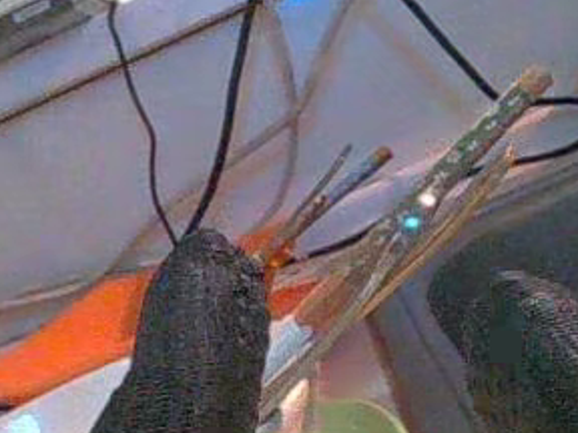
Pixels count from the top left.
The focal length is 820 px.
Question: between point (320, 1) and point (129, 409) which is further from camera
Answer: point (320, 1)

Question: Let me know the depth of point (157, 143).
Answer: 620 millimetres

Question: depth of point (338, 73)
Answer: 616 millimetres

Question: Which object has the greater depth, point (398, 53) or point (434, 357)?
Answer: point (398, 53)

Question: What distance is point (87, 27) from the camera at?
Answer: 599 millimetres

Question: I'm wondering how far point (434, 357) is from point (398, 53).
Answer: 310 millimetres

